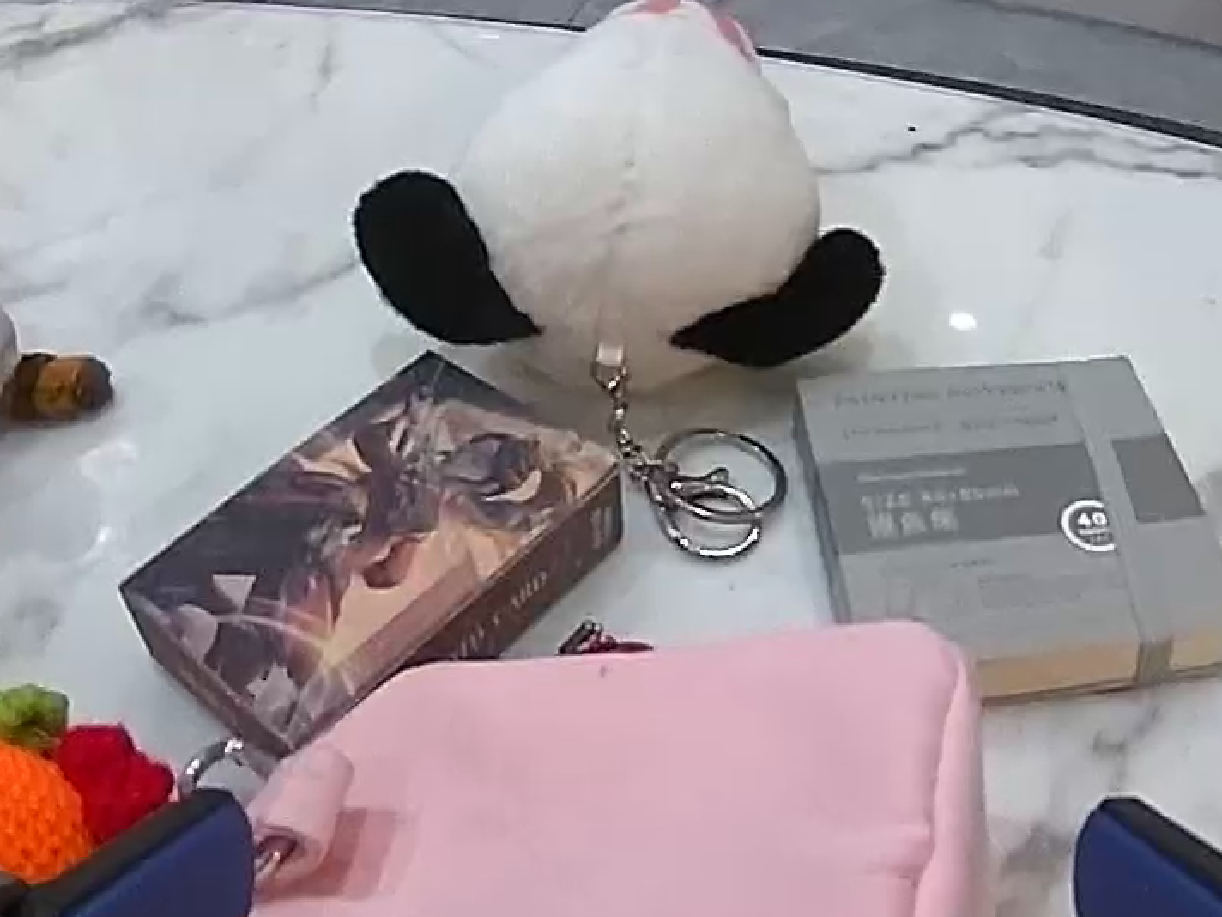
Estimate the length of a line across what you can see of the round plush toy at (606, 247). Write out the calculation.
Real size: about 9.0 cm
Edges: (449, 344), (796, 132)
Size in the image = sqrt((796 - 449)^2 + (344 - 132)^2) = 407 px
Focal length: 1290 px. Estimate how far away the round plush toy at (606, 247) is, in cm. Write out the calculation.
Depth = focal length * real size / size in the image = 1290 * 9.0 / 407 = 28.5 cm
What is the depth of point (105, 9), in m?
0.469
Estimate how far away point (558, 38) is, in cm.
42.7
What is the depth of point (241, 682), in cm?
21.8
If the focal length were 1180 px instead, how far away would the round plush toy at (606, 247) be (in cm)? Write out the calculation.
Depth = focal length * real size / size in the image = 1180 * 9.0 / 407 = 26.1 cm
